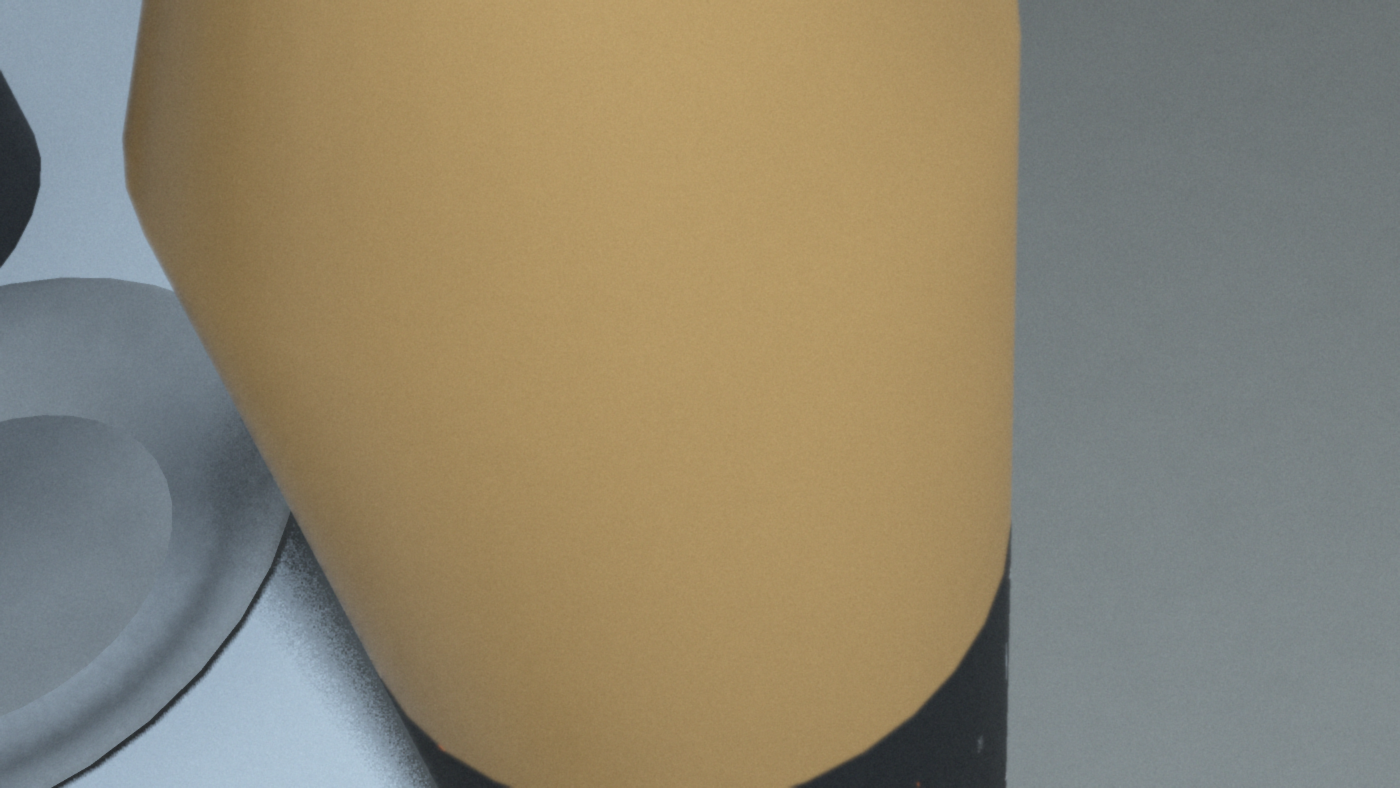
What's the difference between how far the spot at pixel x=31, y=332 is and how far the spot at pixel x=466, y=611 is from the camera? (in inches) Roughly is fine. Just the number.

12

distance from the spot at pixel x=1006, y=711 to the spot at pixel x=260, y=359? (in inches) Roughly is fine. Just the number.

5

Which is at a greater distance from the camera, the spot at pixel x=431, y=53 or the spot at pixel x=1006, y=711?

spot at pixel x=1006, y=711

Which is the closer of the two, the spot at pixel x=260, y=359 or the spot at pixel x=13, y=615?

spot at pixel x=260, y=359

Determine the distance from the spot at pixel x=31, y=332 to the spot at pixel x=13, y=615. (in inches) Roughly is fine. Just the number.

4

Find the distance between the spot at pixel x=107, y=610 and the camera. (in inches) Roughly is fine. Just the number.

16

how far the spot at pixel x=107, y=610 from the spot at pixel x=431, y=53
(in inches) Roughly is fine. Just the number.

13

